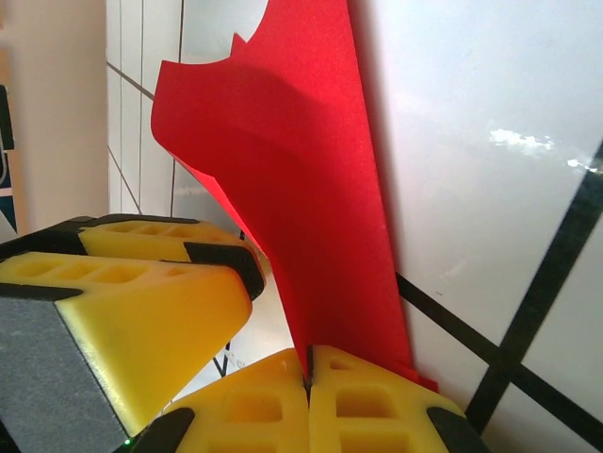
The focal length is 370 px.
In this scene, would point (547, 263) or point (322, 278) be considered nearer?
point (547, 263)

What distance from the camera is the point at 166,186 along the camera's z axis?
24.0cm

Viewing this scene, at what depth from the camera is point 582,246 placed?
0.05 meters

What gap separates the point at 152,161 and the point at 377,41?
0.741 ft

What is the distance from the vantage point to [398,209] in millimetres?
79

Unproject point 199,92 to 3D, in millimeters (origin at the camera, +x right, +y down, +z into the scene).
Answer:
(-39, -52, 141)

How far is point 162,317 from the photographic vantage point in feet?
0.28

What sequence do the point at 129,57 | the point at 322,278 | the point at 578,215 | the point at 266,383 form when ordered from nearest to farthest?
the point at 578,215, the point at 266,383, the point at 322,278, the point at 129,57

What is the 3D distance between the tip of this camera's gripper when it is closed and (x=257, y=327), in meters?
0.05

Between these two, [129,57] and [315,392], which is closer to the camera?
[315,392]

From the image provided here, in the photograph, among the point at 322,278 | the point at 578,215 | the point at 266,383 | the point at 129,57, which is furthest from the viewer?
the point at 129,57

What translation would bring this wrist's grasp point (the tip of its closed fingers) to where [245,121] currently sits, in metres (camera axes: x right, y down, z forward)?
(-0.020, -0.069, 0.026)

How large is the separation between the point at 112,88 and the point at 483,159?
44.5 cm

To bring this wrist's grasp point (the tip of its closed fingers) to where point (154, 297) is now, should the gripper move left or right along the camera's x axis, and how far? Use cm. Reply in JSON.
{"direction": "left", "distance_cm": 3.5}

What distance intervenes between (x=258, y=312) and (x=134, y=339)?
2.46 inches

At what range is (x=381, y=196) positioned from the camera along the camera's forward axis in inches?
3.14

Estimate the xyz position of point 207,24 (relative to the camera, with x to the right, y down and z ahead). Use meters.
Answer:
(-0.041, -0.090, 0.160)

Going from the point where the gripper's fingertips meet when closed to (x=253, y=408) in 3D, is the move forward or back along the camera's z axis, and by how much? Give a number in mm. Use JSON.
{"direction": "back", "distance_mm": 22}

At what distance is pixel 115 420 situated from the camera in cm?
8.2

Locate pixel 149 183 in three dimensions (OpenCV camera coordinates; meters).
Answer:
(-0.116, -0.036, 0.283)

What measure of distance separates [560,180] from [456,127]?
20mm

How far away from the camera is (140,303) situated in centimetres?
8.2

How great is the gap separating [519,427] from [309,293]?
0.05 meters

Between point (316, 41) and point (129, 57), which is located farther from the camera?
point (129, 57)

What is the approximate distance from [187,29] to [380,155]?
0.15m

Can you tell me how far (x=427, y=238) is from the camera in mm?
73

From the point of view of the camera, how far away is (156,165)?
0.26 m
